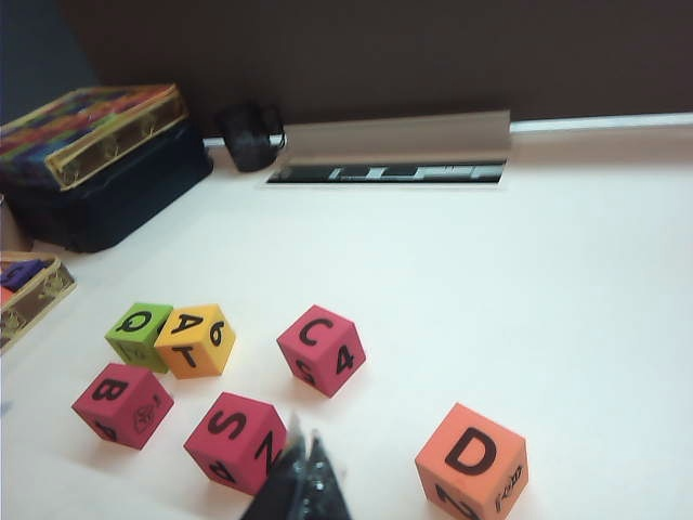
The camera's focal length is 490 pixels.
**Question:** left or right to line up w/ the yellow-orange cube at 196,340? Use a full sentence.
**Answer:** For alignment with the yellow-orange cube at 196,340, the direction of travel is left.

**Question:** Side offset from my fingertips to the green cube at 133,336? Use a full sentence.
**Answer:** In the left-right direction, the green cube at 133,336 is displaced from the claw by 212 mm left.

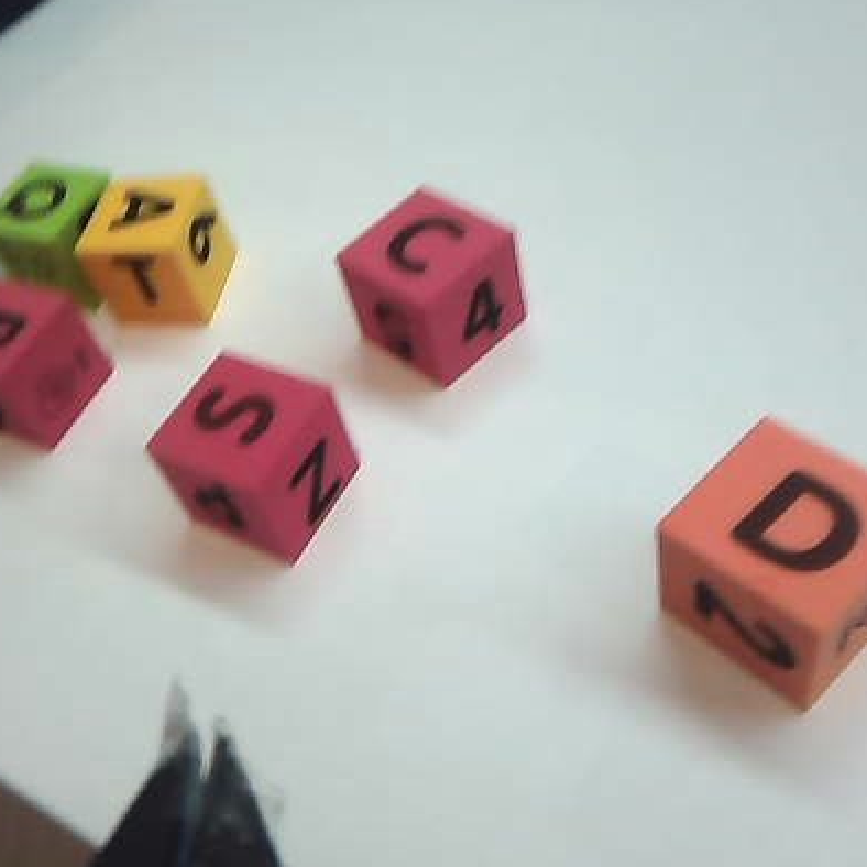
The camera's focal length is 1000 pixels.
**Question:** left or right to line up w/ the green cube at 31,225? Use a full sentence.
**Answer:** For alignment with the green cube at 31,225, the direction of travel is left.

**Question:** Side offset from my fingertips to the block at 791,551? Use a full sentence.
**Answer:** In the left-right direction, the block at 791,551 is displaced from the claw by 139 mm right.

